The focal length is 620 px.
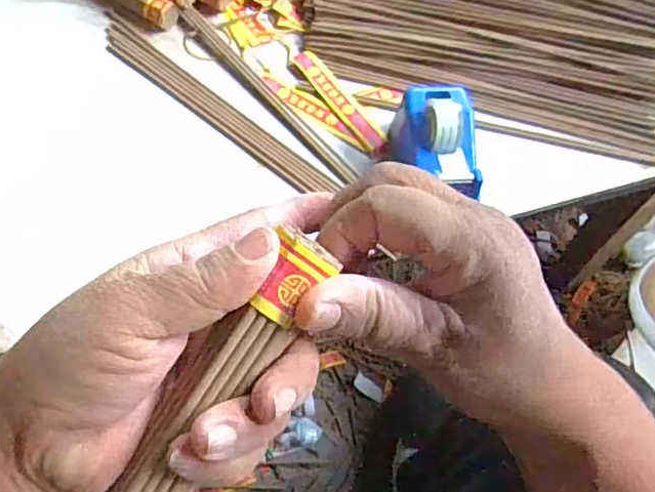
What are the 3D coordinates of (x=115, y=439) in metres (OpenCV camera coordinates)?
(-0.069, 0.062, 0.196)

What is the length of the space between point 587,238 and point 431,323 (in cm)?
78.2

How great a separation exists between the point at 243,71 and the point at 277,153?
94 mm

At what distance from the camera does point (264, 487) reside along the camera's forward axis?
78.9cm

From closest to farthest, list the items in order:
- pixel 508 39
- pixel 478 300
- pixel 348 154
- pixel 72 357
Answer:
pixel 72 357, pixel 478 300, pixel 348 154, pixel 508 39

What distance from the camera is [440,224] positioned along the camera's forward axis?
0.658 feet

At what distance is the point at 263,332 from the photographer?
194mm

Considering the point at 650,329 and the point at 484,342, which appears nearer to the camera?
the point at 484,342

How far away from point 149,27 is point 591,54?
398 mm

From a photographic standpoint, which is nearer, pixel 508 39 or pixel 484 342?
pixel 484 342

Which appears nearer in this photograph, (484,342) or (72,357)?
(72,357)

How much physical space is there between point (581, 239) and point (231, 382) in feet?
2.726

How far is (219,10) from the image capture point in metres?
0.561

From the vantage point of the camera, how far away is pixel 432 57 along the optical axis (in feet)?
1.858

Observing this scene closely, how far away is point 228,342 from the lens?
0.194 metres

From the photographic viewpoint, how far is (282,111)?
1.724 ft

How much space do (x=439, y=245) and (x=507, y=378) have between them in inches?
1.97

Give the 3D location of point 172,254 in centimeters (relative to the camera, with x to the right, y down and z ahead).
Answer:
(-5.4, 0.3, 21.2)

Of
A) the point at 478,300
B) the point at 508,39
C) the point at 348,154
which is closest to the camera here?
the point at 478,300

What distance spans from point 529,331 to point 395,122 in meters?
0.346

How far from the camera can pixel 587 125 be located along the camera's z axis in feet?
1.837

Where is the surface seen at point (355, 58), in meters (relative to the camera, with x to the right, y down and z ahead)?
(0.024, -0.170, 0.560)

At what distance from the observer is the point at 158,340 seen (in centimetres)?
18.7
